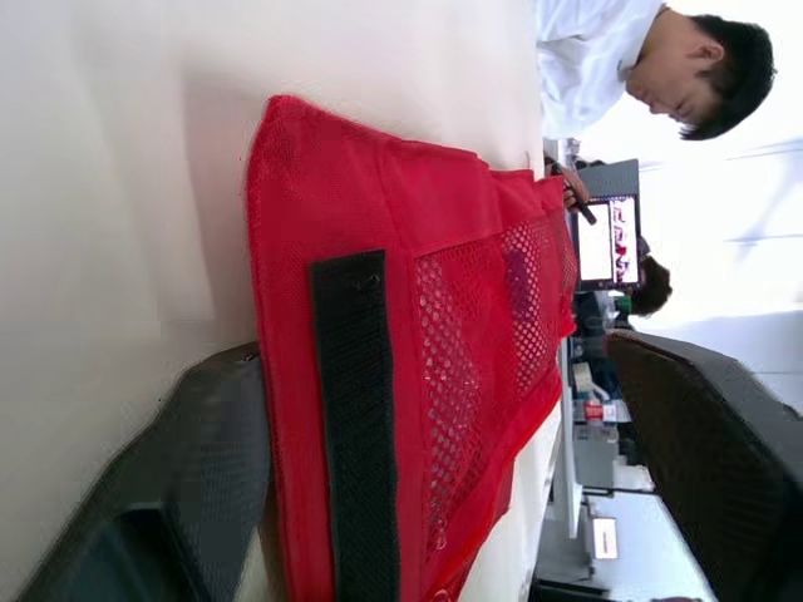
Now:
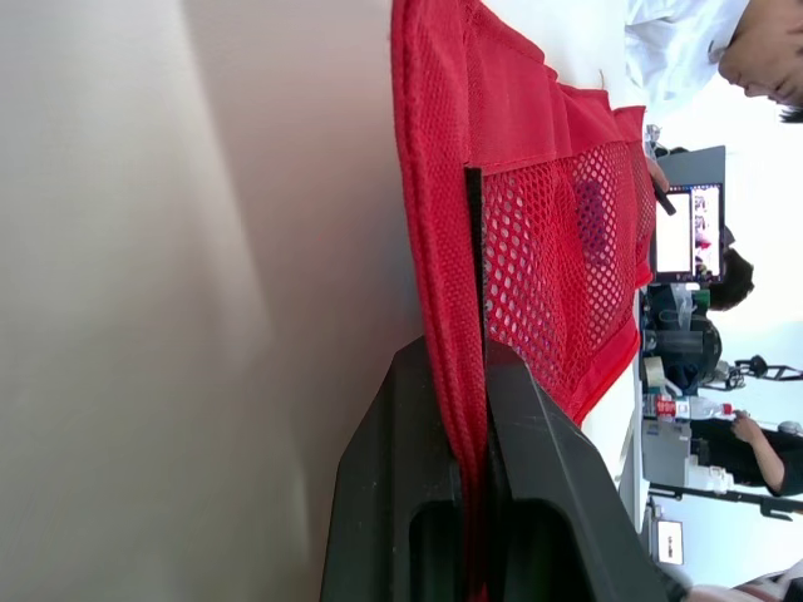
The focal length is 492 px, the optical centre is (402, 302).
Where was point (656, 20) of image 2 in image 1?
[569, 38]
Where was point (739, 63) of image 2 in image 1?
[644, 82]
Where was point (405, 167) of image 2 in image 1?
moved
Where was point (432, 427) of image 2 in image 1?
moved
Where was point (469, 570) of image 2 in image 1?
out of view
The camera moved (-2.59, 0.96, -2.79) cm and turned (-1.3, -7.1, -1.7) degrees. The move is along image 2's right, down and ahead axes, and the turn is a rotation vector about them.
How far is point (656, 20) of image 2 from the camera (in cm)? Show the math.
Match in image 1: (569, 38)
Lens distortion: small
With the camera's turn undone = (569, 38) rotated by (1.3, 7.1, 1.7) degrees = (652, 15)
Parallax in y = 15 − 20 = -5 px, too small to triangulate
Depth ≈ 83.8 cm
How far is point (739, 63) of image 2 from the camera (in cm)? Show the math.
Match in image 1: (644, 82)
Lens distortion: small
With the camera's turn undone = (644, 82) rotated by (1.3, 7.1, 1.7) degrees = (736, 60)
Parallax in x = 736 − 739 = -3 px, too small to triangulate
Depth ≈ 92.2 cm
